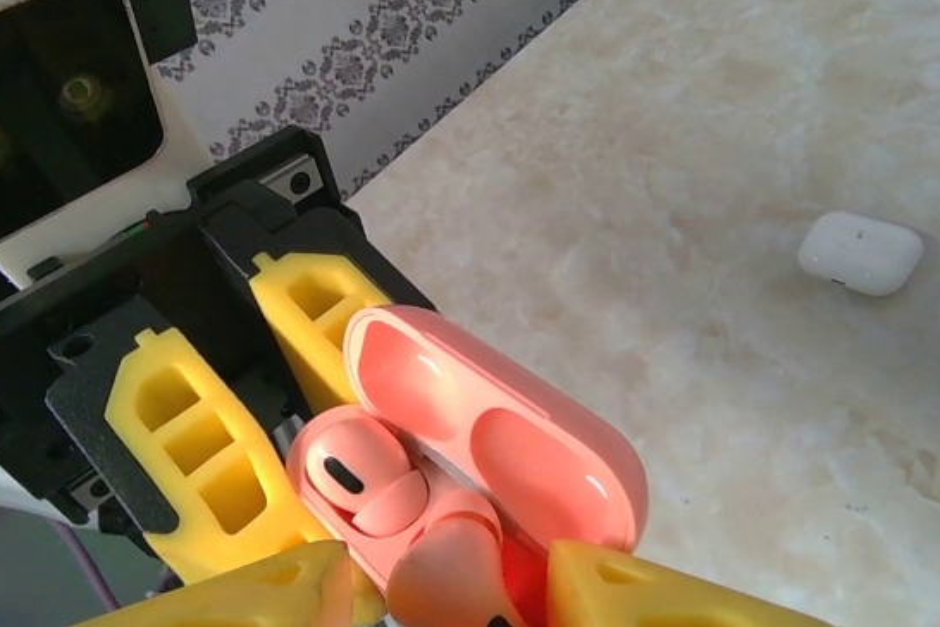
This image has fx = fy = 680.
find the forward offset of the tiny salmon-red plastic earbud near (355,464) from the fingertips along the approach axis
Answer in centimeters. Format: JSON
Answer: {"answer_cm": 1.8}
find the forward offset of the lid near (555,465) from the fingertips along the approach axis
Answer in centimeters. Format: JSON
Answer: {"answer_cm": 0.9}
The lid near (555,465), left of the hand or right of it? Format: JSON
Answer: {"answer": "right"}
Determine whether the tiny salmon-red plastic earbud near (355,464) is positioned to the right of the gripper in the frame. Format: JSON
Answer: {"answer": false}
